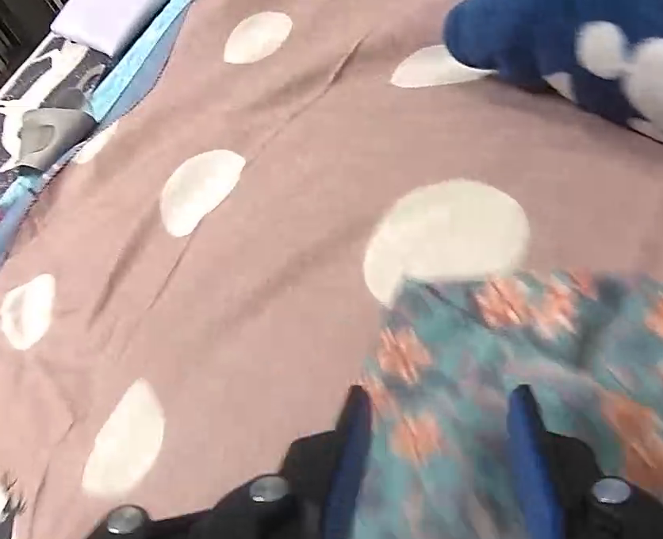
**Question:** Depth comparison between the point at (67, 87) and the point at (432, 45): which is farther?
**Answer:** point at (67, 87)

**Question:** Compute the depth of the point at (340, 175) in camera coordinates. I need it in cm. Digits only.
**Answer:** 26.7

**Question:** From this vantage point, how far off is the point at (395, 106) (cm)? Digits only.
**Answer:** 29.9

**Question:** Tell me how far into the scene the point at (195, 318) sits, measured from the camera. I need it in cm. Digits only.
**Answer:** 25.6

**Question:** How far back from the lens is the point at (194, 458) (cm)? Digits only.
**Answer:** 20.8

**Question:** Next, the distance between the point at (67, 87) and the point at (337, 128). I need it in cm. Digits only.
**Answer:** 41.5

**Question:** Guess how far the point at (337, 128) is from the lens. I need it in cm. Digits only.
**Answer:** 30.4

